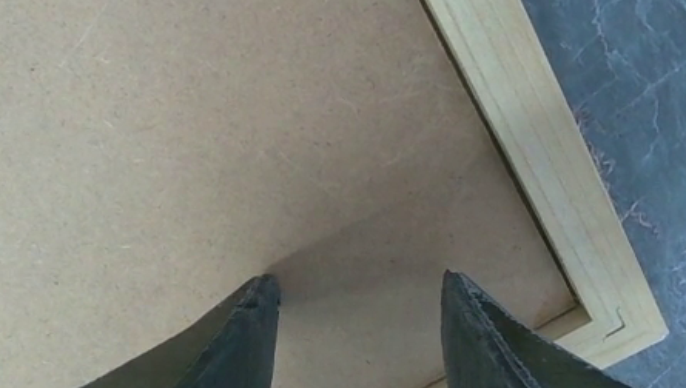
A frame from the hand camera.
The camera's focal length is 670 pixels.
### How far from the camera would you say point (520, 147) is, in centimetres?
14.3 centimetres.

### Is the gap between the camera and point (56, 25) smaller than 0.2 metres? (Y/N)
Y.

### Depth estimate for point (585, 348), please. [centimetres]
16.1 centimetres.

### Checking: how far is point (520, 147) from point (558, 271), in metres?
0.035 metres.

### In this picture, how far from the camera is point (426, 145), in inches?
5.7 inches.

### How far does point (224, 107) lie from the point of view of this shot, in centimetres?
13.7 centimetres.

